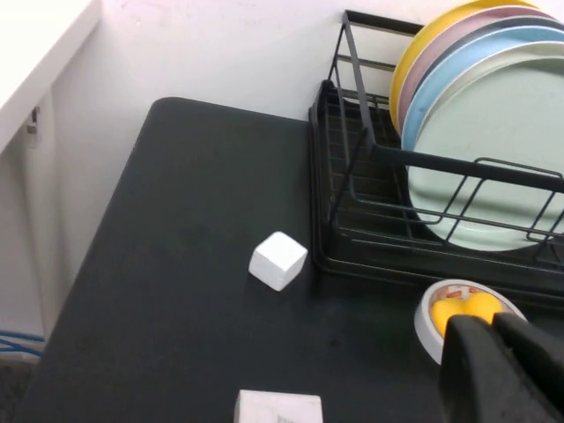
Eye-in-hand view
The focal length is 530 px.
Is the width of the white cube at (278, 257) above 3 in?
no

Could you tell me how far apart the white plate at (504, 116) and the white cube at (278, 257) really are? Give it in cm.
I get 25.2 cm.

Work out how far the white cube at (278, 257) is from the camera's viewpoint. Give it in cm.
About 45.1 cm.

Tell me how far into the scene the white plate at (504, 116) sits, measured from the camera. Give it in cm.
The camera is 50.2 cm from the white plate at (504, 116).

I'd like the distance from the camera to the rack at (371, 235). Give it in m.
I'd estimate 0.483 m.

